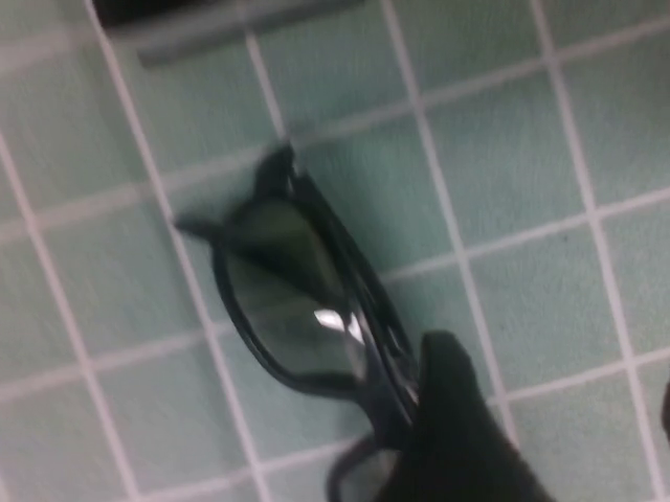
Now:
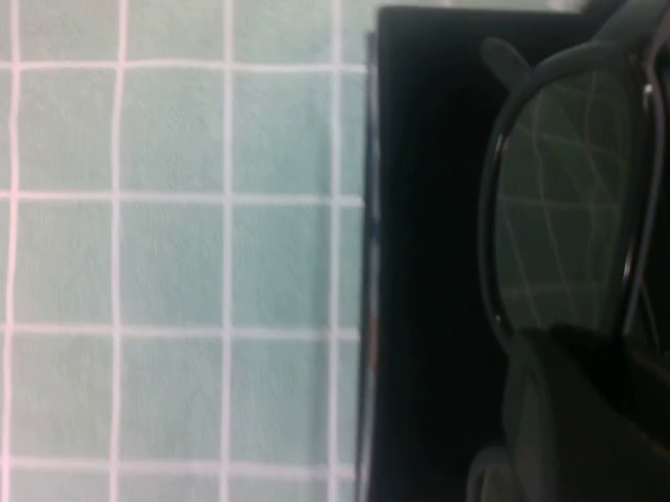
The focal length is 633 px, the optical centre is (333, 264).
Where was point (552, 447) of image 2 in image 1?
on the gripper
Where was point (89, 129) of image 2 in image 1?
out of view
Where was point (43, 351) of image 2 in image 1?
out of view
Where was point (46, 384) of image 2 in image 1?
out of view
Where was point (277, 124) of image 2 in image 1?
out of view
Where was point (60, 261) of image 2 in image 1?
out of view
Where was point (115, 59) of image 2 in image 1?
out of view
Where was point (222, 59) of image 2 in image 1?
out of view
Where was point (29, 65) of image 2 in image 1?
out of view
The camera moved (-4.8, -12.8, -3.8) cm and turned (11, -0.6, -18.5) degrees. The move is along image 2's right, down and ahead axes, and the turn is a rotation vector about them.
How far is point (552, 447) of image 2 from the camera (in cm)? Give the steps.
Same point in image 1: it moves with the camera, so can't triangulate
Depth ≈ 6.9 cm
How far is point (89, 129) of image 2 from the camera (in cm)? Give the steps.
Same point in image 1: out of view, so can't triangulate
Depth ≈ 24.9 cm
